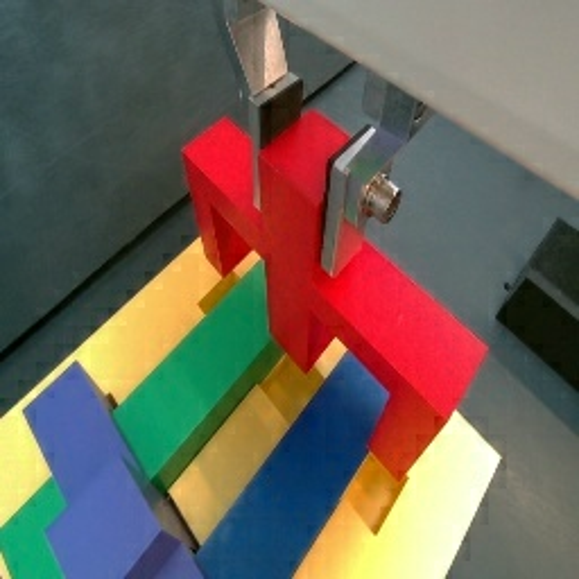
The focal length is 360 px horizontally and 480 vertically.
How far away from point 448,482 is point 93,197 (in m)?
0.32

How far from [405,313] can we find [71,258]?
288 mm

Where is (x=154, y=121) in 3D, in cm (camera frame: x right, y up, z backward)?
(-12.1, 12.1, -33.3)

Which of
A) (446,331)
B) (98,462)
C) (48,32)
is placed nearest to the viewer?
(446,331)

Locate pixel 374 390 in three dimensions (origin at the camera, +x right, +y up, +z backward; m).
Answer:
(0.051, -0.041, -0.199)

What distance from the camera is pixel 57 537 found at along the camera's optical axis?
0.12 metres

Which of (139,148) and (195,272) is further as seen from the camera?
(139,148)

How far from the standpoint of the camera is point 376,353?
0.433ft

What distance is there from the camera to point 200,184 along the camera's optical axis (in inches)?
7.24

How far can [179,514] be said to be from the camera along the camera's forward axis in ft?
0.66

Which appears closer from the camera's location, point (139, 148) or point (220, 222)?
point (220, 222)

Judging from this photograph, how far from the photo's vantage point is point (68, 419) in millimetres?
173

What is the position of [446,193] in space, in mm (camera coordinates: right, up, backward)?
(175, 79, -376)

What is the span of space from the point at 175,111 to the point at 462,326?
0.30 metres

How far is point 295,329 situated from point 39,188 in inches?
9.73

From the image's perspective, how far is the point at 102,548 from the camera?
4.87 inches

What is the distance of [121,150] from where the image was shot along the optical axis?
1.049 ft

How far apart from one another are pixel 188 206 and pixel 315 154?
0.26 metres

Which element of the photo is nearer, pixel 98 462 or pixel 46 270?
pixel 98 462

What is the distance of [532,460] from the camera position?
265 millimetres

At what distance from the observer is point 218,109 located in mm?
367

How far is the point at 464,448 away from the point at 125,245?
1.014ft

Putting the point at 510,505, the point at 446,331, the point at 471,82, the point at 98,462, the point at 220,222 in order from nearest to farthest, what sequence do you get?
the point at 471,82 → the point at 446,331 → the point at 98,462 → the point at 220,222 → the point at 510,505
